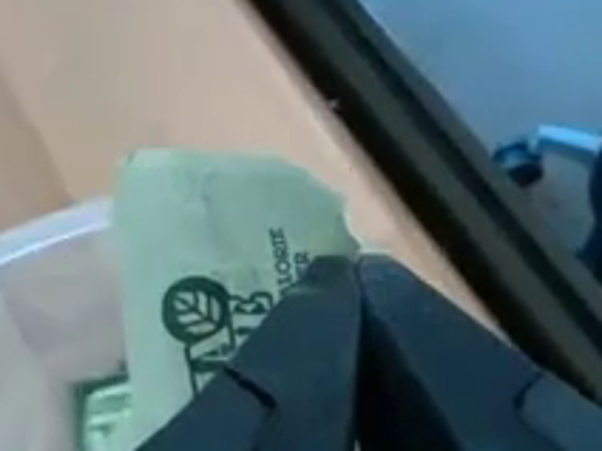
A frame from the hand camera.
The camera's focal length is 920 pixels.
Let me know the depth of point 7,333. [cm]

16.9 centimeters

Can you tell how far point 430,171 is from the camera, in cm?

22.8 centimeters

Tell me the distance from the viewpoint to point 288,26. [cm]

24.8 centimeters

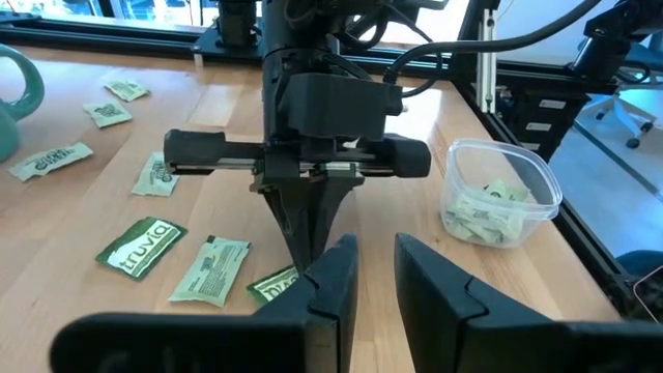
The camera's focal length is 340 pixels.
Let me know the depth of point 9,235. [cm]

23.9 centimeters

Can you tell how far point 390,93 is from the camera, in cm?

18.8 centimeters

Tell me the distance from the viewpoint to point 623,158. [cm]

203.1 centimeters

